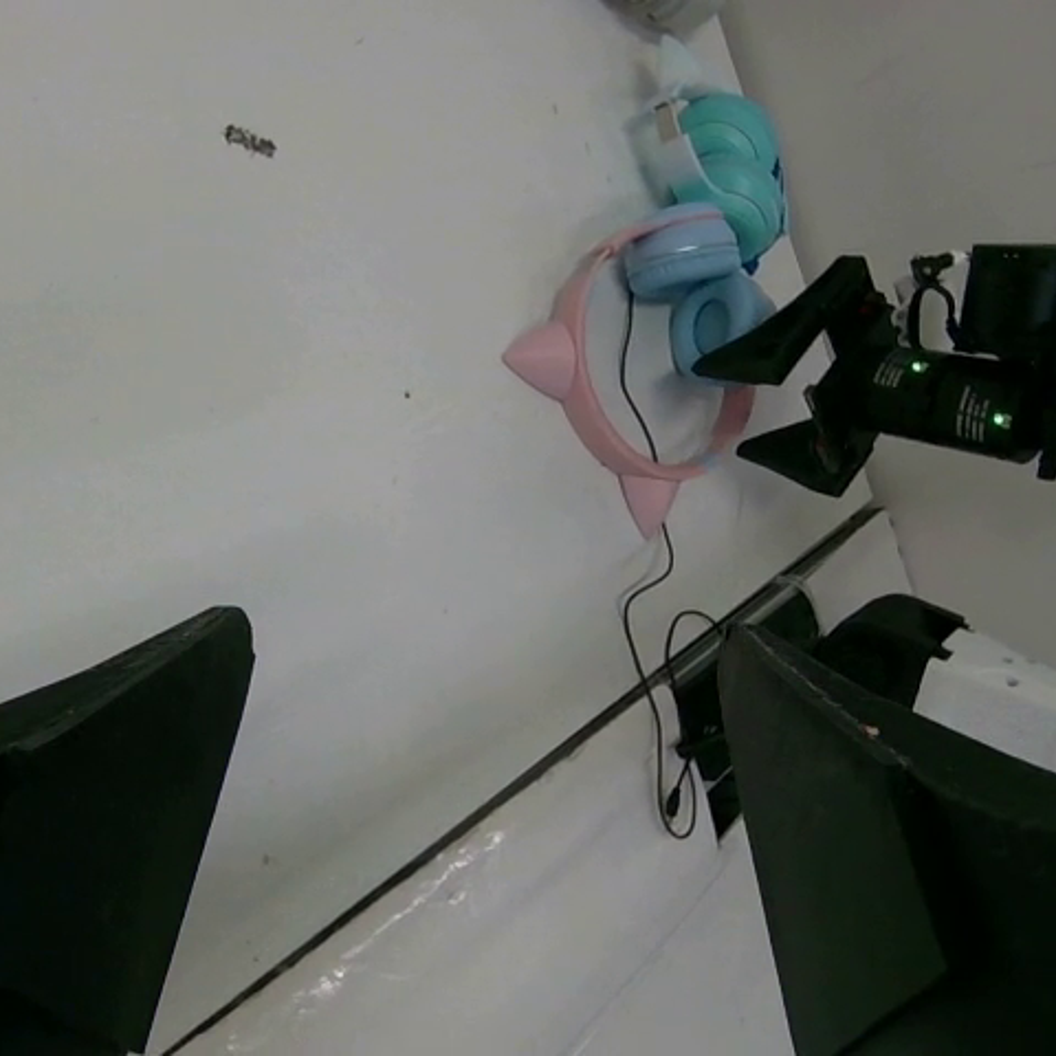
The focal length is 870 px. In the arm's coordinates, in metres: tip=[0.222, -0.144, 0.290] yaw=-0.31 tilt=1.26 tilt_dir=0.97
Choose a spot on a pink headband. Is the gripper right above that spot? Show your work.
Pink headband: pixel (546, 353)
Spot straight below the gripper: (57, 706)
Gap right in the image: about 0.259 m
Gap up in the image: about 0.241 m
Image right, in the arm's axes = (cos(yaw), sin(yaw)) = (cos(-0.31), sin(-0.31)) = (0.952, -0.305)
Image up, in the arm's axes = (-sin(yaw), cos(yaw)) = (0.305, 0.952)
Move = gap right * image right + gap up * image up = 0.259 * (0.952, -0.305) + 0.241 * (0.305, 0.952) = (0.320, 0.150) m
New position = tip + move = (0.222, -0.144) + (0.320, 0.150) = (0.542, 0.006) m
Length of the move = sqrt(0.320^2 + 0.150^2) = 0.353 m
Lined up (within 0.02 m)? 0.353 >= 0.02, so no
